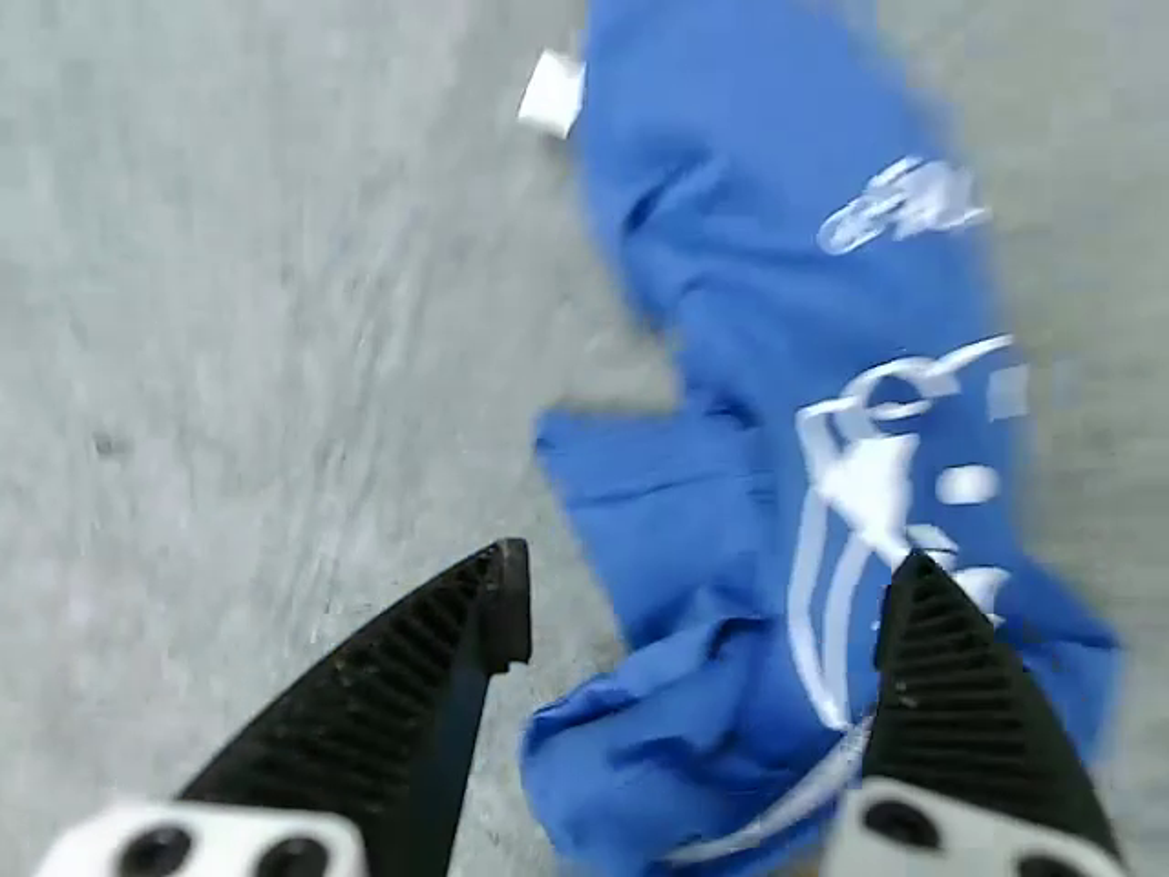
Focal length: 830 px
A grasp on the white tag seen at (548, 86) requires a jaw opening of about 17 mm.
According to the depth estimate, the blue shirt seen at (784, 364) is 240 mm from the camera.
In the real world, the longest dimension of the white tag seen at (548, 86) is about 25 mm.
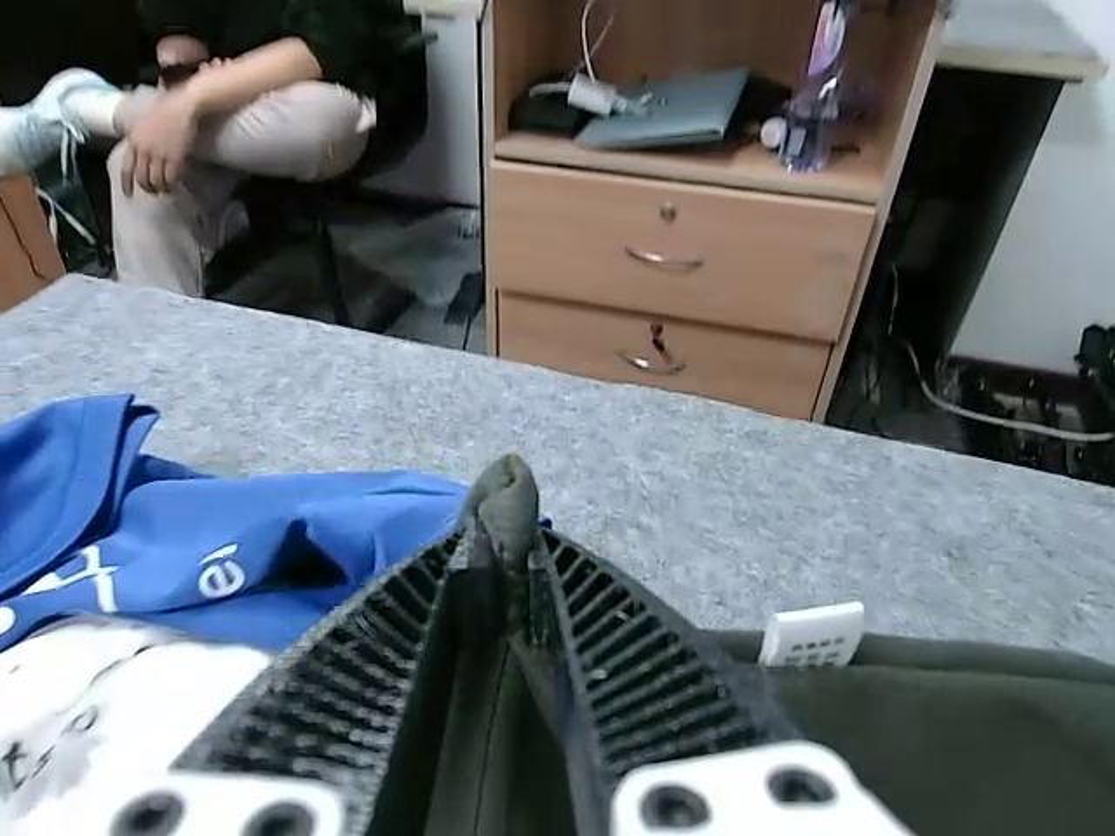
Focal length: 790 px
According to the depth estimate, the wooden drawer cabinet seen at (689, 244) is 1044 mm from the camera.
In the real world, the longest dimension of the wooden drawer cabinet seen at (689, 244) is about 482 mm.
